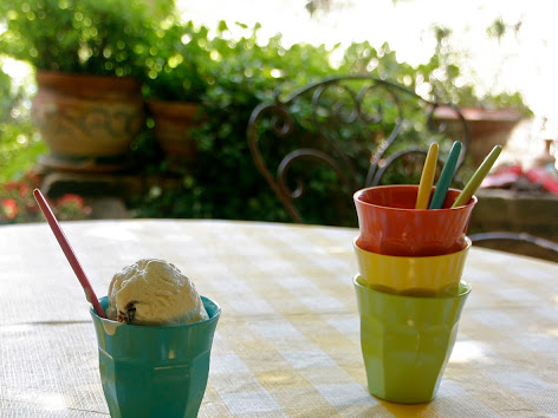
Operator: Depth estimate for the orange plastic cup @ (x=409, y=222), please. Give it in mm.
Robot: 768mm
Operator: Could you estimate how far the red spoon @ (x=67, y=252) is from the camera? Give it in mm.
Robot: 726mm
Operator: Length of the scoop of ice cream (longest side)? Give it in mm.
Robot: 59mm
